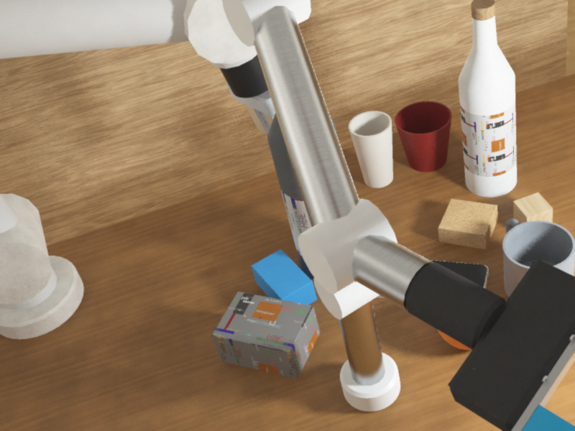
depth margin point [54, 248] over the box at [267, 334] (m):
0.299
the cup at [426, 145] observed depth (m):
1.274
the bottle at [487, 109] depth (m):
1.145
the cup at [426, 145] ↔ point [148, 5] distance (m):
0.481
the box at [267, 334] to the block at [532, 209] straight line (m):
0.409
